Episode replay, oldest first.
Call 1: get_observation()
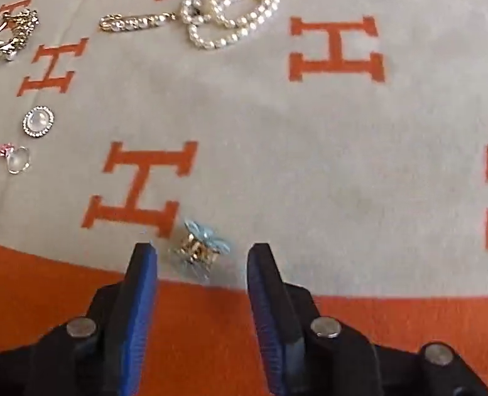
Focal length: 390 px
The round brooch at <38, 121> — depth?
approximately 0.19 meters
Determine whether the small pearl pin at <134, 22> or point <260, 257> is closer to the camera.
point <260, 257>
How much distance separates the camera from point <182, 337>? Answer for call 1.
approximately 0.14 meters
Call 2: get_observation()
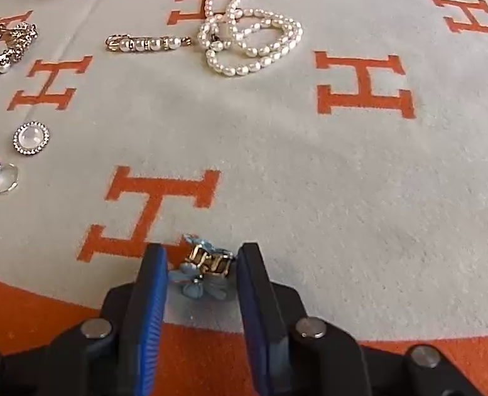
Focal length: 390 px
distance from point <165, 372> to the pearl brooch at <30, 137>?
approximately 0.13 meters
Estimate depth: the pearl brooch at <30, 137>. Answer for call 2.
approximately 0.17 meters
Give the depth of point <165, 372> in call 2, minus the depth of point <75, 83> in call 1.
-0.09 meters
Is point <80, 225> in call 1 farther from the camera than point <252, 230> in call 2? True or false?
true
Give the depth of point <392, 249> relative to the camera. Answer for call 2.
approximately 0.13 meters
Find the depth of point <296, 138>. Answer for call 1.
approximately 0.16 meters
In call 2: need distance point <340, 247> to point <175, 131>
approximately 0.09 meters
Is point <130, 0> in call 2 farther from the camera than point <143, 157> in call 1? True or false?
true
